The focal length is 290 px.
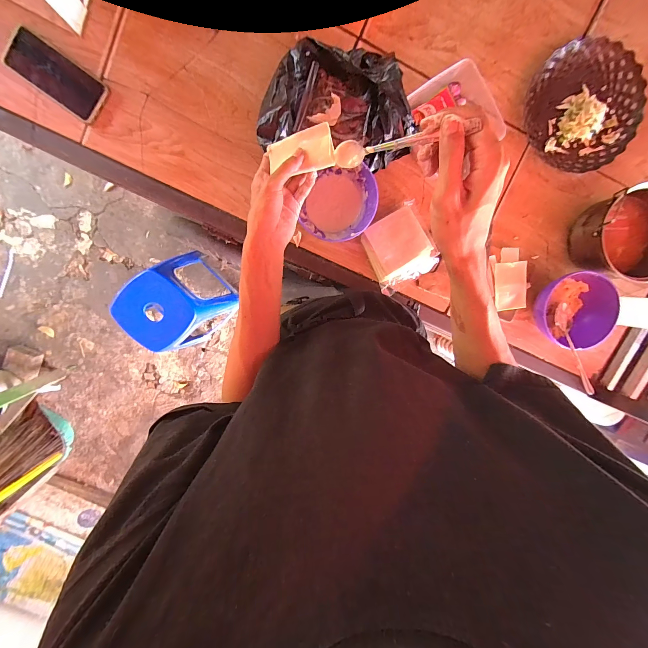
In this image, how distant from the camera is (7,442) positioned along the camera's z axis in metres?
1.361

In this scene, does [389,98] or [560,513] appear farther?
[389,98]

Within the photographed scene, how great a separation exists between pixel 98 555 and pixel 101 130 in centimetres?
68.9

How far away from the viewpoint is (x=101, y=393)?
1502mm

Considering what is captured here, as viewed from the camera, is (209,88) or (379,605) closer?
(379,605)

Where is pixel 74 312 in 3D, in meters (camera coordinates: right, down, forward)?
(-1.240, -0.058, 1.429)

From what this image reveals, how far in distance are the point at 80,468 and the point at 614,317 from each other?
2.291 metres

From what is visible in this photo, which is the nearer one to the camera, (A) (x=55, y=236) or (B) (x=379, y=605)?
(B) (x=379, y=605)

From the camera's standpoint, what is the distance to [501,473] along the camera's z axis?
8.14 inches

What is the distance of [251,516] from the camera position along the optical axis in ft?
0.642

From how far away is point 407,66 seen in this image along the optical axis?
553 mm

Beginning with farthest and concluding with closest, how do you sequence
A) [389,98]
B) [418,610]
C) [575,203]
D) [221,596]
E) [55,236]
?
[55,236]
[575,203]
[389,98]
[221,596]
[418,610]

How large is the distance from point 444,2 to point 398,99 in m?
0.280

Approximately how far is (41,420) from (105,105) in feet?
5.338

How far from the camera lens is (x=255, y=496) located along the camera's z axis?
0.681 ft

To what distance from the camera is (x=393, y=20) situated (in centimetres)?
55.4

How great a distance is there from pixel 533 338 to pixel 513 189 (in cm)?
32.6

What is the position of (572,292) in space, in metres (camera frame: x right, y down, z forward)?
(0.516, -0.065, 0.598)

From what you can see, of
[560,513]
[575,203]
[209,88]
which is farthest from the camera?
[575,203]

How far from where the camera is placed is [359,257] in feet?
1.972

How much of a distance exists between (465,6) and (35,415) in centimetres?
220.1

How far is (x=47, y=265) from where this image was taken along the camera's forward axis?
1389mm

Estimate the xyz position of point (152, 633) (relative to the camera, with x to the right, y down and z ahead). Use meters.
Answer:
(-0.092, 0.166, 0.154)
